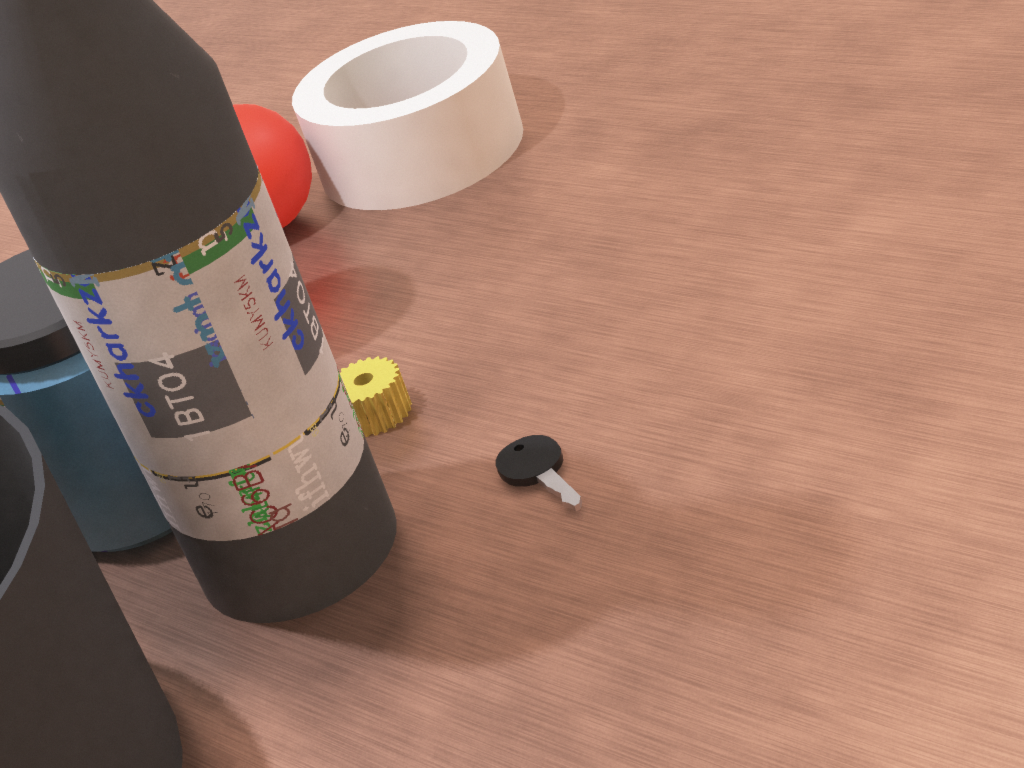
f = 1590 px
Operator: For this image, determine the depth of the gear at pixel 377,394. Report lengths in inches. Round it.
Robot: 25 inches.
Operator: Taking 12 inches as the threshold, is the key at pixel 536,467 beyond it from the camera?
Robot: Yes.
Operator: From the camera, how far is the point at 218,558? Report lengths in inches. Round it.
Robot: 22 inches.
Operator: What is the depth value of the point at 106,493? Report lengths in inches. Round it.
Robot: 24 inches.
Operator: what depth is the point at 138,469 at
Report lengths in inches. Round it.
Robot: 24 inches.
Operator: If you measured from the camera, would the point at 286,380 or the point at 15,278 be closer?
Robot: The point at 286,380.
Operator: From where the camera stands, is the point at 6,553 or the point at 63,231 closer?
Robot: The point at 63,231.
